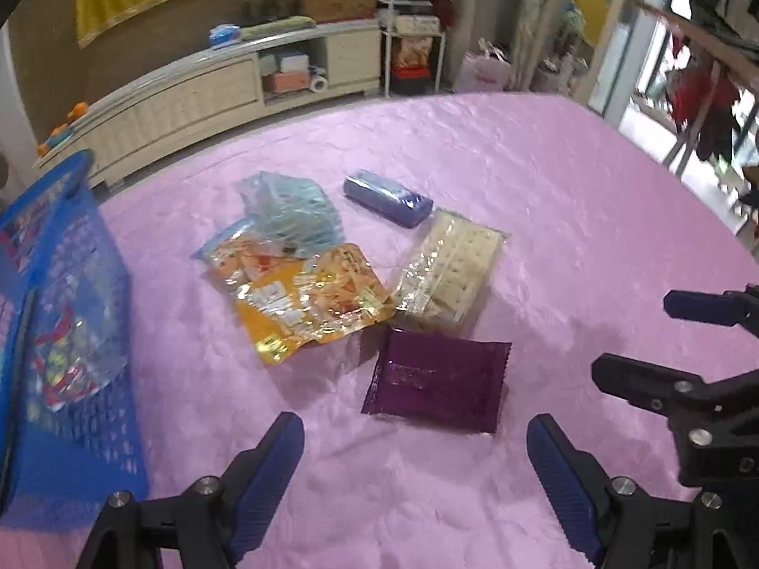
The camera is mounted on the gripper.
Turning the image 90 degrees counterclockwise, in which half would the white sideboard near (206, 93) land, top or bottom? bottom
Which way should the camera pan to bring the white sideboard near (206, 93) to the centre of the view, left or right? left
